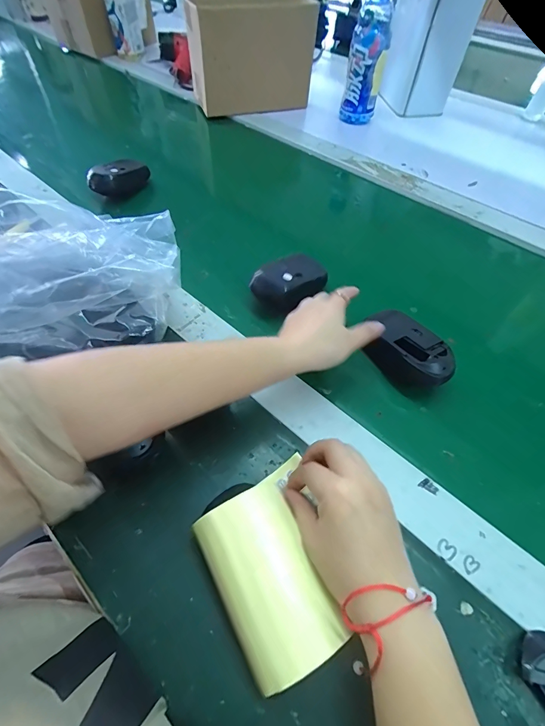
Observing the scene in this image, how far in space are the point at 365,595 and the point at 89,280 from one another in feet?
1.121

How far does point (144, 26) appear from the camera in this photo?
890mm

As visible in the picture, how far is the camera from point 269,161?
82.3 centimetres

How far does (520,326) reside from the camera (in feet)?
2.051

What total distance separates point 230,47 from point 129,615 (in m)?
0.852

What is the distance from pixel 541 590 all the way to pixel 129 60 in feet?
4.270

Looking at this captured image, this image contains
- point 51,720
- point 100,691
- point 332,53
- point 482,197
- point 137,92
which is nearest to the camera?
point 51,720

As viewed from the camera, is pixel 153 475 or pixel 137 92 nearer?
pixel 153 475

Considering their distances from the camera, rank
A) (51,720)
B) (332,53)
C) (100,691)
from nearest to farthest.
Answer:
(51,720) → (100,691) → (332,53)

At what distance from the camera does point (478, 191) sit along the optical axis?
0.579 meters

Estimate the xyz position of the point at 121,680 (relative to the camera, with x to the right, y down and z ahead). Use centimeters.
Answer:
(-8.5, 17.8, 20.2)

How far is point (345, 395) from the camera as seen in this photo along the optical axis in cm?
42.0

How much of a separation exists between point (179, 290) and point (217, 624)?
0.329m

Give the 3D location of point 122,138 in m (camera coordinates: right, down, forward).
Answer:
(-0.506, -0.760, 1.135)

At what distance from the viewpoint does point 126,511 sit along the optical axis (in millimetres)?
289

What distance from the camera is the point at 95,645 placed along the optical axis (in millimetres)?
210

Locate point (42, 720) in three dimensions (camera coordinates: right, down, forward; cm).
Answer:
(-10.6, 16.4, 16.5)

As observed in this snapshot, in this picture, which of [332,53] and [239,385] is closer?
[239,385]

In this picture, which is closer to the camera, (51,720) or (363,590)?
(51,720)

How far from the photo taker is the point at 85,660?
19.9 centimetres

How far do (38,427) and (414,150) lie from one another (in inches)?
29.77

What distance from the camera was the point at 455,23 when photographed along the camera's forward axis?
0.617 m

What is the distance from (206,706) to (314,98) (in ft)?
3.379
